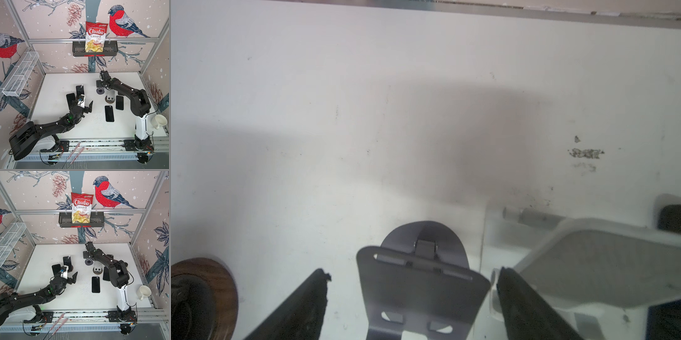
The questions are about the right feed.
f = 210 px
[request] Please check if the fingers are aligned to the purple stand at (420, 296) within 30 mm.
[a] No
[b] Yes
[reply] b
